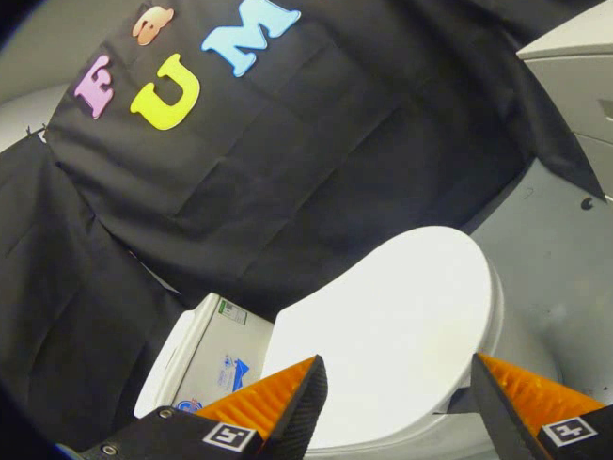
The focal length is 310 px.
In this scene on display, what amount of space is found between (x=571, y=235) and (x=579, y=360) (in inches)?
14.46

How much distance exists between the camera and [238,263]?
1.143 metres

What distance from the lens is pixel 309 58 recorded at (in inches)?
34.48

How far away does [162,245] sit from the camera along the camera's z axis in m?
1.153

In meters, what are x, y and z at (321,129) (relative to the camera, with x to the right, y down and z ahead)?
(0.031, -0.366, 0.942)

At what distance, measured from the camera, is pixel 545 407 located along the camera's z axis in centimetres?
6.7

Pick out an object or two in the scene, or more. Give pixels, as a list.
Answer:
- bowl (448, 438)

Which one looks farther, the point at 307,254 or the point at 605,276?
the point at 307,254

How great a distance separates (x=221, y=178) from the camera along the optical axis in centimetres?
106.2

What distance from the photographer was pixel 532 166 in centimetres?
81.9

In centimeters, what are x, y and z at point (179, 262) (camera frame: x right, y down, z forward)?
(-52.0, 14.2, 115.8)

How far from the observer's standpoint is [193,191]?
43.15 inches

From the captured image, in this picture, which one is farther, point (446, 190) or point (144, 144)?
point (144, 144)

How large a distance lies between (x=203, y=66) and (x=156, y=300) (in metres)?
0.993

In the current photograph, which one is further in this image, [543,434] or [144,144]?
[144,144]

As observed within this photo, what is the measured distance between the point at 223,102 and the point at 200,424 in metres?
1.105

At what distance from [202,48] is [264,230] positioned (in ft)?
2.763

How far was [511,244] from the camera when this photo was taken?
711 mm
